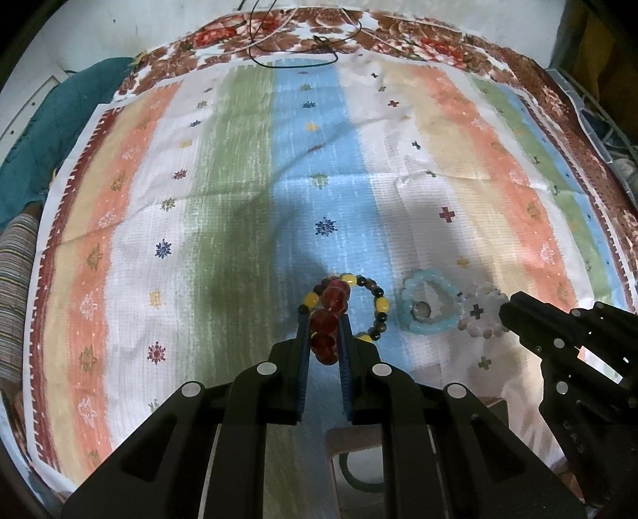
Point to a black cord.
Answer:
[322,46]

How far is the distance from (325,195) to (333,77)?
295mm

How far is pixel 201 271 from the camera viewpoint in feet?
0.744

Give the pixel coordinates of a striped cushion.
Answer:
[15, 279]

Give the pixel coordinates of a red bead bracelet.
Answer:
[327,319]

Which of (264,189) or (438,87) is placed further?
(438,87)

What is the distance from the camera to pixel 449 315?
0.709ft

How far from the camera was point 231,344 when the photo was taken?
0.201 metres

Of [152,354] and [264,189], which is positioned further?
[264,189]

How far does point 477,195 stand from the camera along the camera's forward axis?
271 millimetres

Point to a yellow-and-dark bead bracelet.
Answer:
(379,305)

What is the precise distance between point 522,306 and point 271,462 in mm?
224

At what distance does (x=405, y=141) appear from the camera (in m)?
0.298

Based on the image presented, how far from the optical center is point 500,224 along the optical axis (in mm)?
259

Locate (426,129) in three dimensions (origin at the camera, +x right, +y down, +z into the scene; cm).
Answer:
(16.0, -20.8, 31.6)

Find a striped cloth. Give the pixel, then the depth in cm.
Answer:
(239, 180), 27.2 cm

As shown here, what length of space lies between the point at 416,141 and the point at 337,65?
0.277 m

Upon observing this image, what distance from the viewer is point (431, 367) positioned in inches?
7.89

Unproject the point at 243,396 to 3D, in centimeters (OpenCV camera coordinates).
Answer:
(-2.3, 3.9, 6.2)

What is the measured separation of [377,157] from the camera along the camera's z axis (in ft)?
0.937

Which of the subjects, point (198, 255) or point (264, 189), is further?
point (264, 189)

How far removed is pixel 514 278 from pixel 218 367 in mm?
337

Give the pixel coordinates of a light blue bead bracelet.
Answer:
(429, 305)
